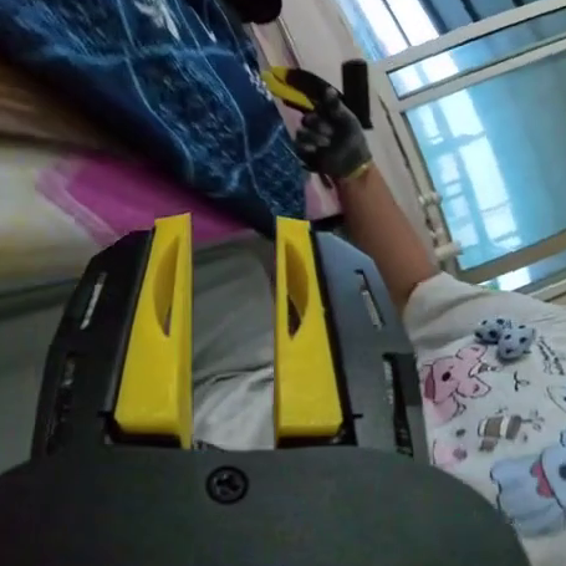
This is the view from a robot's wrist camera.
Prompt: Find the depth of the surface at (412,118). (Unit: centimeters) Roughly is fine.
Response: 140 centimeters

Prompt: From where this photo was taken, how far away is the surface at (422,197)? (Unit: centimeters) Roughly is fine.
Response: 138 centimeters

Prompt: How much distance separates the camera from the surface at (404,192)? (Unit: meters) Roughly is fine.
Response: 1.35 meters

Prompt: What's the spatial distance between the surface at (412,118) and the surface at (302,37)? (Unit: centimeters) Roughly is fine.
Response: 60 centimeters

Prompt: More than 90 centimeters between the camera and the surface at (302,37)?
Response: yes

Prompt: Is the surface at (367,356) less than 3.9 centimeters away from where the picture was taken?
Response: no

